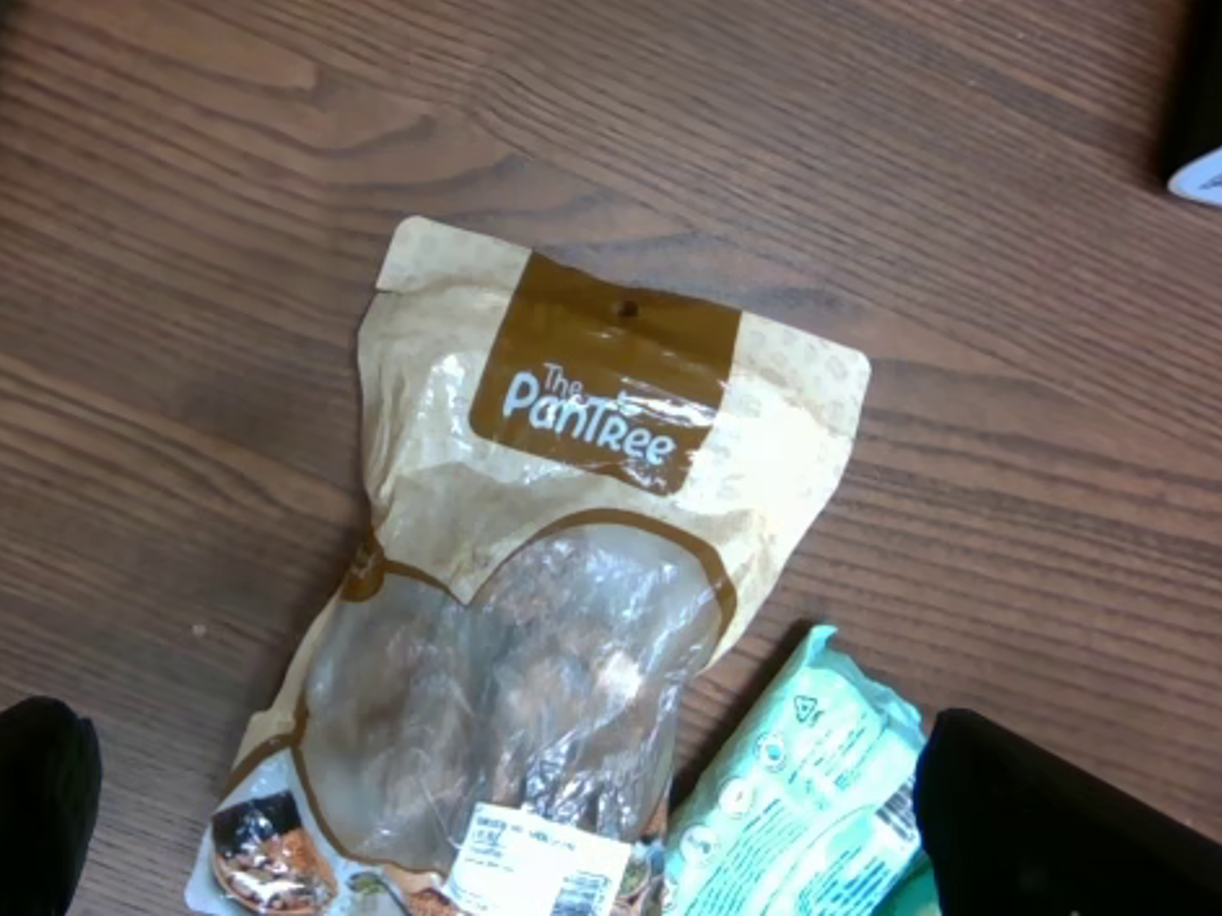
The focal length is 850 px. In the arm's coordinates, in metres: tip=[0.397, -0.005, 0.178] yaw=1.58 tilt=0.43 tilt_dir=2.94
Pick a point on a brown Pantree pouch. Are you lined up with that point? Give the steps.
Brown Pantree pouch: at (611, 424)
Going straight down, the gripper lands at: (443, 549)
Error right in the image ~ 0.049 m
Error up in the image ~ 0.037 m
Image right, in the arm's axes = (cos(yaw), sin(yaw)) = (cos(1.58), sin(1.58)) = (-0.009, 1.000)
Image up, in the arm's axes = (-sin(yaw), cos(yaw)) = (-1.000, -0.009)
Move = error right * image right + error up * image up = 0.049 * (-0.009, 1.000) + 0.037 * (-1.000, -0.009) = (-0.037, 0.049) m
Goal = tip + move = (0.397, -0.005) + (-0.037, 0.049) = (0.360, 0.044) m
Distance to move = sqrt((-0.037)**2 + 0.049**2) = 0.061 m
Lined up (within 0.02 m)? 0.061 >= 0.02, so no
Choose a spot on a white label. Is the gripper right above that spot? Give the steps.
White label: at (535, 867)
Going straight down, the gripper lands at: (443, 549)
Error right in the image ~ 0.027 m
Error up in the image ~ -0.095 m
Image right, in the arm's axes = (cos(yaw), sin(yaw)) = (cos(1.58), sin(1.58)) = (-0.009, 1.000)
Image up, in the arm's axes = (-sin(yaw), cos(yaw)) = (-1.000, -0.009)
Move = error right * image right + error up * image up = 0.027 * (-0.009, 1.000) + (-0.095) * (-1.000, -0.009) = (0.095, 0.028) m
Goal = tip + move = (0.397, -0.005) + (0.095, 0.028) = (0.492, 0.023) m
Distance to move = sqrt(0.095**2 + 0.028**2) = 0.099 m
Lined up (within 0.02 m)? 0.099 >= 0.02, so no
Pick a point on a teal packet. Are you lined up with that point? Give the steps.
Teal packet: at (795, 836)
Going straight down, the gripper lands at: (443, 549)
Error right in the image ~ 0.114 m
Error up in the image ~ -0.096 m
Image right, in the arm's axes = (cos(yaw), sin(yaw)) = (cos(1.58), sin(1.58)) = (-0.009, 1.000)
Image up, in the arm's axes = (-sin(yaw), cos(yaw)) = (-1.000, -0.009)
Move = error right * image right + error up * image up = 0.114 * (-0.009, 1.000) + (-0.096) * (-1.000, -0.009) = (0.095, 0.115) m
Goal = tip + move = (0.397, -0.005) + (0.095, 0.115) = (0.492, 0.110) m
Distance to move = sqrt(0.095**2 + 0.115**2) = 0.149 m
Lined up (within 0.02 m)? 0.149 >= 0.02, so no
